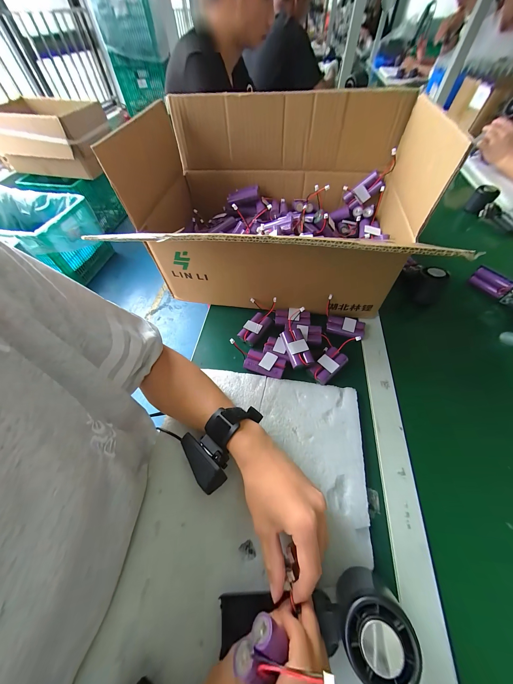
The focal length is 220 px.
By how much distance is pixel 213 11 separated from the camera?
0.61m

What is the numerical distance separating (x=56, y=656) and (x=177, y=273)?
0.43m

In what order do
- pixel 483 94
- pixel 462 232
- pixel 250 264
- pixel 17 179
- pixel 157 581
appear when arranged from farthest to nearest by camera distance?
pixel 17 179, pixel 483 94, pixel 462 232, pixel 250 264, pixel 157 581

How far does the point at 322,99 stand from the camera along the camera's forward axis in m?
0.36

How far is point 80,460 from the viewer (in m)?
0.18

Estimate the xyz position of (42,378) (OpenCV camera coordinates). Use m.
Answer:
(-0.167, 0.028, 0.174)

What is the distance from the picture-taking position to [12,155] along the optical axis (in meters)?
1.49

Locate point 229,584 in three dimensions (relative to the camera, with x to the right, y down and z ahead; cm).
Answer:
(-2.8, 25.5, 23.4)

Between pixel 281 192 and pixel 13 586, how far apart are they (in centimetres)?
61.6

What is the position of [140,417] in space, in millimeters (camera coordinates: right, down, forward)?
(-159, 104, 307)

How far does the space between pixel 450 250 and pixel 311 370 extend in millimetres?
219

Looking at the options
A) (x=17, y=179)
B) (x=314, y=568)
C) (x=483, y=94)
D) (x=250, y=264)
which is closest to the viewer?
(x=314, y=568)

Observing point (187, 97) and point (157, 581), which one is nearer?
point (157, 581)

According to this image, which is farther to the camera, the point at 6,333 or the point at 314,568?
the point at 314,568

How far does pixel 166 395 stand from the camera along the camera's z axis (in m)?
0.30

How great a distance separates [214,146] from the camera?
455mm

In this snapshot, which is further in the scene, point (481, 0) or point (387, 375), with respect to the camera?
point (481, 0)

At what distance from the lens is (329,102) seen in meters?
0.36

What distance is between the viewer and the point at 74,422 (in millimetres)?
191

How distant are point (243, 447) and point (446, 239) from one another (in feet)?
2.82

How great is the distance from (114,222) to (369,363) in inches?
92.94

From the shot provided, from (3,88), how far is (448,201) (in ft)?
9.03

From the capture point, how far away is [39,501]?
0.498ft
